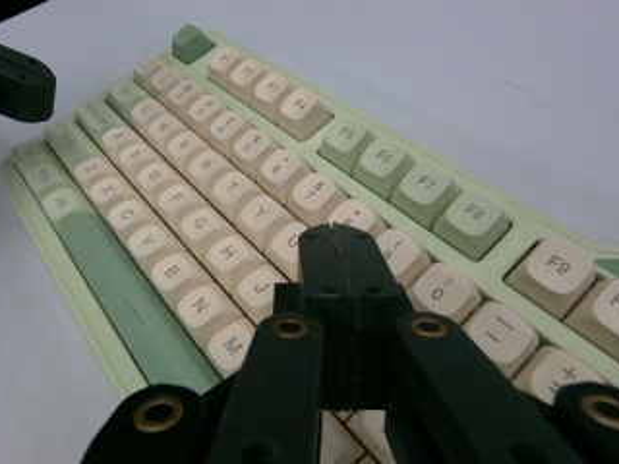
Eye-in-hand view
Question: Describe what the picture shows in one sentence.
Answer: A black robot gripper is held over a keyboard with cream and green keys in a light green case, resting on a pale surface.

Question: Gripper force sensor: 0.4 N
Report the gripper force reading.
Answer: The gripper force sensor reads 0.4 N.

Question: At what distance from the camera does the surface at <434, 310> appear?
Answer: 0.124 metres

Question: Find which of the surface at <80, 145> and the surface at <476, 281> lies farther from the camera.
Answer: the surface at <80, 145>

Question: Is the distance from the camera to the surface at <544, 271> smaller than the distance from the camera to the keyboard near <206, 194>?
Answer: yes

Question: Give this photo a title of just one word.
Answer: Keyboard

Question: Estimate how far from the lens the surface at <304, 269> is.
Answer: 0.086 metres

